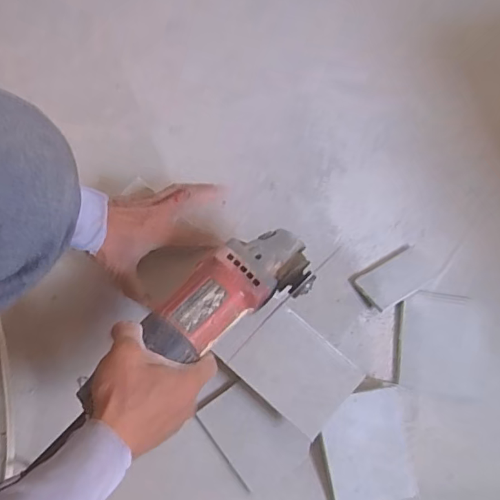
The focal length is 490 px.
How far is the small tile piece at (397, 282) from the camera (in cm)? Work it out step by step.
Edge pixels: (360, 299), (428, 259)
Physical size: about 9.9 cm
Size in the image = sqrt((428 - 360)^2 + (299 - 259)^2) = 79 px
Depth = focal length * physical size / size in the image = 490 * 9.9 / 79 = 61.4 cm
